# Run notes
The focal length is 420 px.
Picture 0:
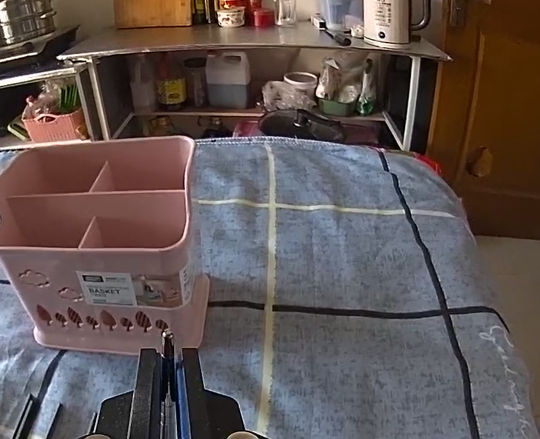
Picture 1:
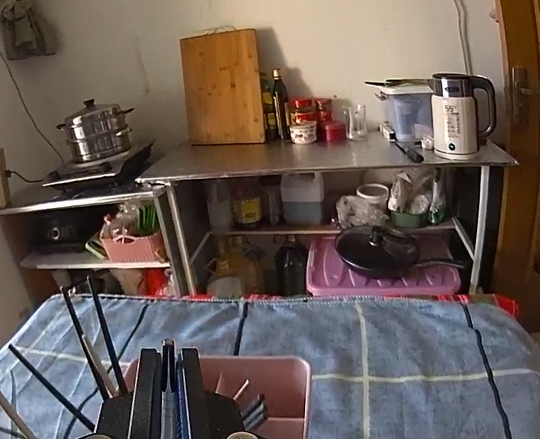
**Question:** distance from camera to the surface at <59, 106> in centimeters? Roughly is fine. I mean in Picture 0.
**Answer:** roughly 125 centimetres

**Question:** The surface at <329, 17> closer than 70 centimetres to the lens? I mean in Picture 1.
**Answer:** nope

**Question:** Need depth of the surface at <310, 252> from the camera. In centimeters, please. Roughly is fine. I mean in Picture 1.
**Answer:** roughly 157 centimetres

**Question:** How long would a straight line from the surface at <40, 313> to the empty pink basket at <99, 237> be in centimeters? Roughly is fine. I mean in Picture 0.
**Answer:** roughly 8 centimetres

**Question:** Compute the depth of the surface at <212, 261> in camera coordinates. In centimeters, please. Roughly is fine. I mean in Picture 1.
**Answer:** roughly 163 centimetres

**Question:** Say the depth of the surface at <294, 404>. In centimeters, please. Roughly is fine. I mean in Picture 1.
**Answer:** roughly 31 centimetres

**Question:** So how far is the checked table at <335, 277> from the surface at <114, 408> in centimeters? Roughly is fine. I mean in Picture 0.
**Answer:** roughly 31 centimetres

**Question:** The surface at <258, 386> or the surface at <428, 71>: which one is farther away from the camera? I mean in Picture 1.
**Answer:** the surface at <428, 71>

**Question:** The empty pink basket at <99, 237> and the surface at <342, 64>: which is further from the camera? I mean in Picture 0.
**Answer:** the surface at <342, 64>

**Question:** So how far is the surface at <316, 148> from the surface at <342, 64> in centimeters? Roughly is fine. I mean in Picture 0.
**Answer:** roughly 89 centimetres

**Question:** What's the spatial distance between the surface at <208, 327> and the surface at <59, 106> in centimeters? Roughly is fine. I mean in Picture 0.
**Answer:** roughly 122 centimetres

